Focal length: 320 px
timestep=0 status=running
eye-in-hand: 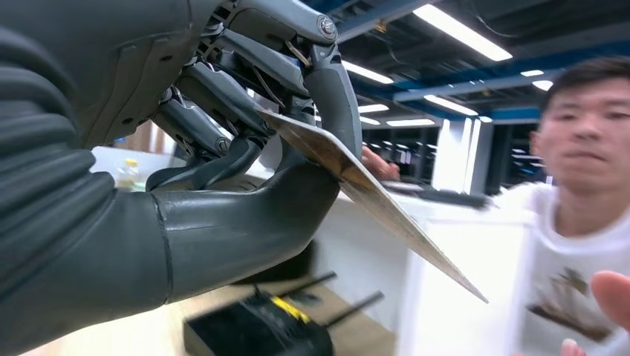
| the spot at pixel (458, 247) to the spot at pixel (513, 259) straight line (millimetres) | 107 |
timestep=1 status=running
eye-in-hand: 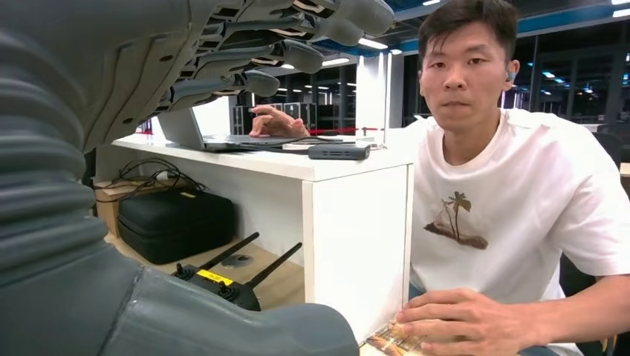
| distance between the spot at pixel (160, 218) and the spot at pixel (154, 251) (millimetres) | 66 |
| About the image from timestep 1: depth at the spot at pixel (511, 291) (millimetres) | 669 |
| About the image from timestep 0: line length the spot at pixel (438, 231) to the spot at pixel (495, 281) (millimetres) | 124 |
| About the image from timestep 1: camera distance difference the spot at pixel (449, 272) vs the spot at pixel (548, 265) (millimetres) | 102 |
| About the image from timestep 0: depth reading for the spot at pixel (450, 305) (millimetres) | 324 |
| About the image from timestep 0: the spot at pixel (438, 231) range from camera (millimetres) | 302 |
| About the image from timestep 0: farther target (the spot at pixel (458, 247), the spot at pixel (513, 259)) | spot at pixel (513, 259) |
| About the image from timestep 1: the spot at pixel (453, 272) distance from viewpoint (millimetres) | 724 |
